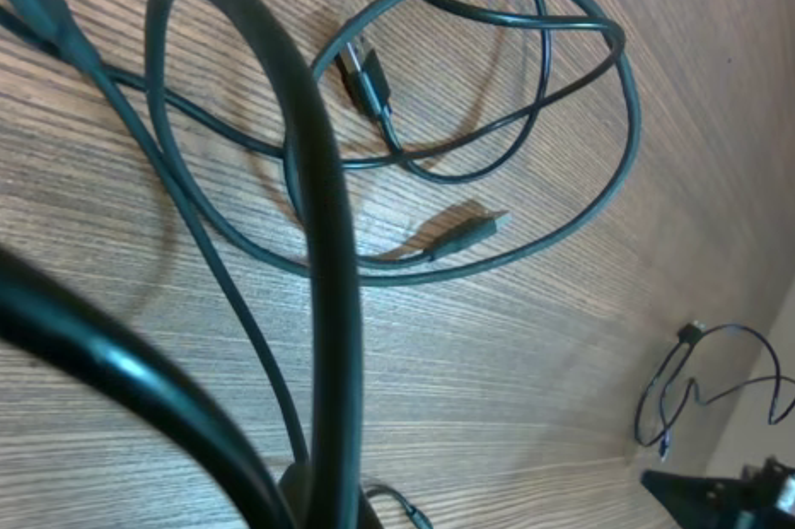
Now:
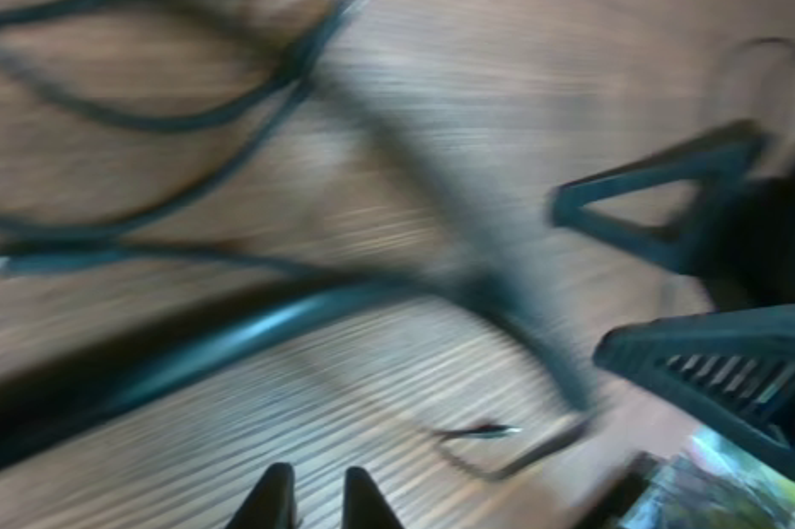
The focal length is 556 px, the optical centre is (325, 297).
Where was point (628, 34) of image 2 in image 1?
[652, 285]
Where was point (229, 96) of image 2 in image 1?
[397, 251]
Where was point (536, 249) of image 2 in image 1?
[537, 430]
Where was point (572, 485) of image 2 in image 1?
out of view
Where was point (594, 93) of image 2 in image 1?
[616, 321]
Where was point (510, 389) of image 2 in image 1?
out of view
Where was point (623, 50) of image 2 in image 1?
[645, 295]
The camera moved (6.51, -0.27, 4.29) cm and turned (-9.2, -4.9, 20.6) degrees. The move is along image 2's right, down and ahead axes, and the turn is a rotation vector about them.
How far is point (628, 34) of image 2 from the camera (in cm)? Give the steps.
Match in image 1: (652, 285)
Lens distortion: small
Without the rotation = (652, 285) rotated by (9.2, 4.9, -20.6) degrees = (687, 58)
Shift in x = 687 - 628 = 59 px
Pixels from centre = 687 - 325 = 362 px
Depth = (focal length * move right - pixels from centre * move ahead) / shift = (556 * 6.51 - 362 * 4.29) / 59 = (3619.56 - 1552.98) / 59 = 2066.58 / 59 = 35.0 cm
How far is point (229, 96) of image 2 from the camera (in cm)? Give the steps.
Match in image 1: (397, 251)
Lens distortion: small
Without the rotation = (397, 251) rotated by (9.2, 4.9, -20.6) degrees = (410, 127)
Shift in x = 410 - 229 = 181 px
Pixels from centre = 410 - 325 = 85 px
Depth = (focal length * move right - pixels from centre * move ahead) / shift = (556 * 6.51 - 85 * 4.29) / 181 = (3619.56 - 364.65) / 181 = 3254.91 / 181 = 18.0 cm
